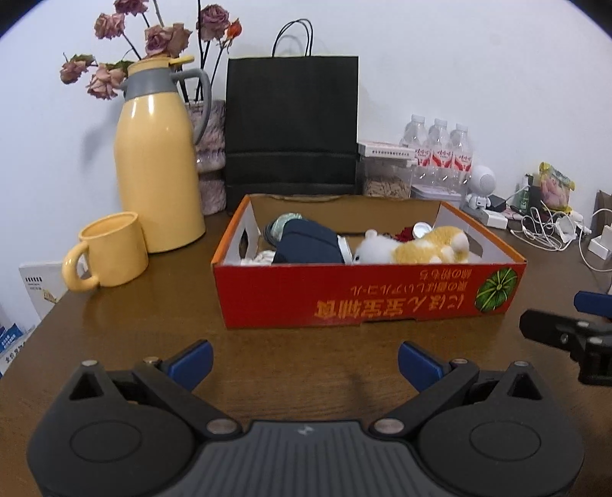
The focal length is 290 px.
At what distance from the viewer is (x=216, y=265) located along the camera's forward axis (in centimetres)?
22.9

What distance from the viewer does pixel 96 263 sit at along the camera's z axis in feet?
0.99

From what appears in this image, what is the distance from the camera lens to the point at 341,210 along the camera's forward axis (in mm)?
439

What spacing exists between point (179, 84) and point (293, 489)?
0.59m

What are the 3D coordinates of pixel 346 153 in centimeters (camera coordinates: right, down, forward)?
(7.7, -23.4, 50.2)

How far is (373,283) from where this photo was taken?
0.24 m

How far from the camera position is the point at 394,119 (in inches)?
22.48

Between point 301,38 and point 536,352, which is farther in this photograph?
point 301,38

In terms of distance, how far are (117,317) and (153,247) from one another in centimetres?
15.8

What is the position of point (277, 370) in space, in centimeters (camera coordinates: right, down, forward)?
(-2.4, 7.8, 22.4)

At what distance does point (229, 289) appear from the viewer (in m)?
0.24

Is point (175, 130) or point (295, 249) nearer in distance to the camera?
point (295, 249)

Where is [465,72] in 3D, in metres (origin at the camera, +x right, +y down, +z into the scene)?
(0.402, -0.515, 0.494)

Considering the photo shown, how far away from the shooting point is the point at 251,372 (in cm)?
22.1

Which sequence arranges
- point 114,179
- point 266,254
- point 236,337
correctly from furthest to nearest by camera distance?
point 114,179
point 266,254
point 236,337

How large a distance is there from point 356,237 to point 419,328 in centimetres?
22.1

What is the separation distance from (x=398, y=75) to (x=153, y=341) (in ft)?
2.28

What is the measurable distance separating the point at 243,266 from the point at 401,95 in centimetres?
58.6

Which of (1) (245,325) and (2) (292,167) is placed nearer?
(1) (245,325)

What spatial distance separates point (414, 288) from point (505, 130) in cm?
69.2

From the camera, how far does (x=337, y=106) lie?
45.8 centimetres

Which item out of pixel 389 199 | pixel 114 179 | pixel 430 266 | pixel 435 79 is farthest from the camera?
pixel 114 179

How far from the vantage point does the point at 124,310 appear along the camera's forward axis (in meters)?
0.28
